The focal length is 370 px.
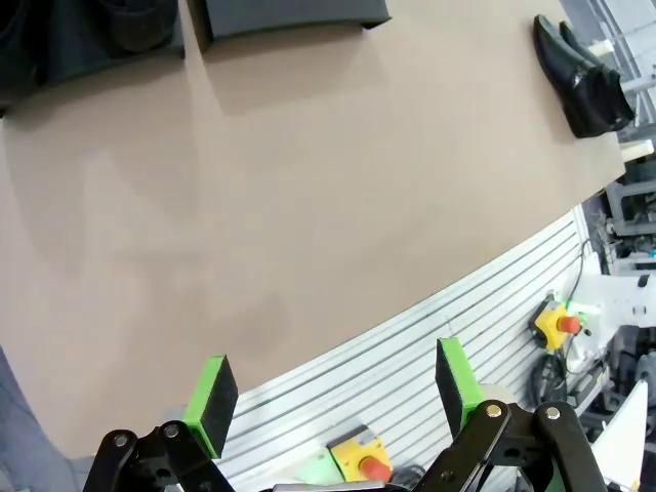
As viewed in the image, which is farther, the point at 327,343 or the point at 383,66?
the point at 383,66

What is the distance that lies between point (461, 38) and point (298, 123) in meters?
0.333

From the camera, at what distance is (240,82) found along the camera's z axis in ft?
1.238

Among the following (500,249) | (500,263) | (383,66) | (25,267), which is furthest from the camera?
(500,263)

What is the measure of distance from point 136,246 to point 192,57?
0.708 feet

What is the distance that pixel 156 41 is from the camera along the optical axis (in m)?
0.271

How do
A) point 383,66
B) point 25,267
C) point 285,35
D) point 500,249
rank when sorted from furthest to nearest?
point 500,249, point 383,66, point 285,35, point 25,267

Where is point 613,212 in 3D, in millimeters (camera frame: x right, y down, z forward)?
(1988, -279, 2063)

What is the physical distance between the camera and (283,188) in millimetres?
393

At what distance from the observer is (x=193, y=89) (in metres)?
0.358

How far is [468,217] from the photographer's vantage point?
0.487 metres

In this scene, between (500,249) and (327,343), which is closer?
(327,343)

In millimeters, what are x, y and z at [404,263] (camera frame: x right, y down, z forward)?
(91, 14, 445)

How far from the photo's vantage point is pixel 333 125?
1.366 feet

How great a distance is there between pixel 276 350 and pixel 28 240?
0.292 meters

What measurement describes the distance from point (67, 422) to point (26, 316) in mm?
121

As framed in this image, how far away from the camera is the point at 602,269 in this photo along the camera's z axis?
6.738ft

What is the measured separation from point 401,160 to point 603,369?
0.878 m

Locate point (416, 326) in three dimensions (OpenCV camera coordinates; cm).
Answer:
(14.8, 12.5, 61.2)

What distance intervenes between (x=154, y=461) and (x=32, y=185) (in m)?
0.353

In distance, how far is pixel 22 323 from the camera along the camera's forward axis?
285mm

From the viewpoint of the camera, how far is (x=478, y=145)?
0.500 meters

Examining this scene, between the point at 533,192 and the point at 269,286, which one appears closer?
the point at 269,286
